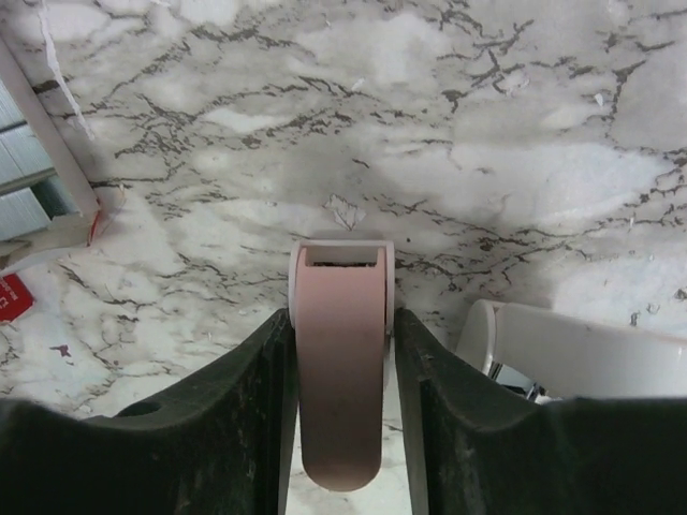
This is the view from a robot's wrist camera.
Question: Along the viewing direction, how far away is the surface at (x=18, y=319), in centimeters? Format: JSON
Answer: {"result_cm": 16.3}

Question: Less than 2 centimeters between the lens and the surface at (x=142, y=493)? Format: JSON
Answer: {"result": false}

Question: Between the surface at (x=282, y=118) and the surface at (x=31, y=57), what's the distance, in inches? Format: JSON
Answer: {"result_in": 2.6}

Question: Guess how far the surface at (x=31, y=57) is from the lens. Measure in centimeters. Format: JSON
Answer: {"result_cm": 12.1}

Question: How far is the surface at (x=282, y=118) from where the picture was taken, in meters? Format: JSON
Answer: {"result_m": 0.124}

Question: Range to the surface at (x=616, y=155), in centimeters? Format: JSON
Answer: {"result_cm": 12.1}

